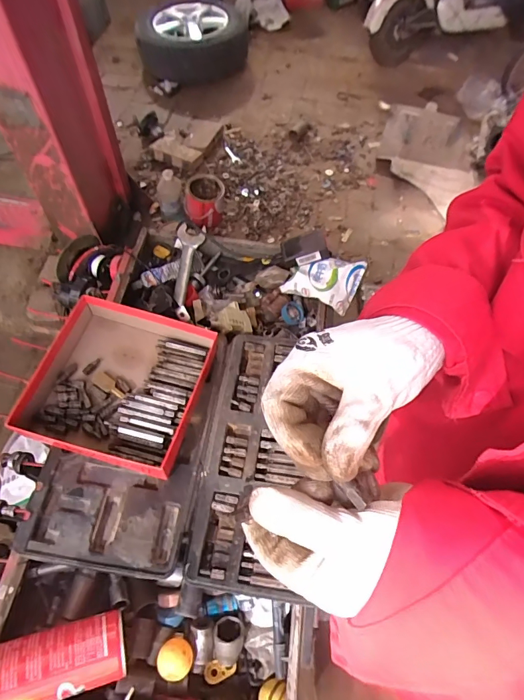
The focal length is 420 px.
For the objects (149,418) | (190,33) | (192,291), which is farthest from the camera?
(190,33)

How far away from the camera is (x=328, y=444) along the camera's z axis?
0.753 feet

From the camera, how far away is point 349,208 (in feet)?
5.844

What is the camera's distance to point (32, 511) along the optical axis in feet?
1.641

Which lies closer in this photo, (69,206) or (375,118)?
(69,206)

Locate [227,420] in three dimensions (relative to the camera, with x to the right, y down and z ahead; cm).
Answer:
(-4.6, 9.5, 56.0)

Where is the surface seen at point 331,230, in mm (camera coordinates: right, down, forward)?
(286, -486, 1699)

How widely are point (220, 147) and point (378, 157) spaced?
758 millimetres

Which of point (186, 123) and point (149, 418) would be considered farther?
point (186, 123)

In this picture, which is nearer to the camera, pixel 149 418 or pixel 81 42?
pixel 149 418

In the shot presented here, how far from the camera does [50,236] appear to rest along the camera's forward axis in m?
1.438

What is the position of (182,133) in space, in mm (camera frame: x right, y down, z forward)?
(-334, -905, 1738)

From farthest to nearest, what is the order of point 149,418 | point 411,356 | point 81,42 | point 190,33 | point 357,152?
point 357,152 > point 190,33 > point 81,42 > point 149,418 > point 411,356

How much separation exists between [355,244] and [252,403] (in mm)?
1276

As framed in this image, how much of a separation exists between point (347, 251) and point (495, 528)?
60.78 inches

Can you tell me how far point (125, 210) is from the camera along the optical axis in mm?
1466

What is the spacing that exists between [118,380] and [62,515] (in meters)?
0.177

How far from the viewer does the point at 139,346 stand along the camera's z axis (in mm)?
603

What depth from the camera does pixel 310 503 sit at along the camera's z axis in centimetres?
23.8

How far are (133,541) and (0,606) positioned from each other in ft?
0.529

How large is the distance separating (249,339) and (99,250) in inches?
13.01

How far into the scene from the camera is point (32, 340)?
1343 mm

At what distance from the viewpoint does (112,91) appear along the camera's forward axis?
1740mm
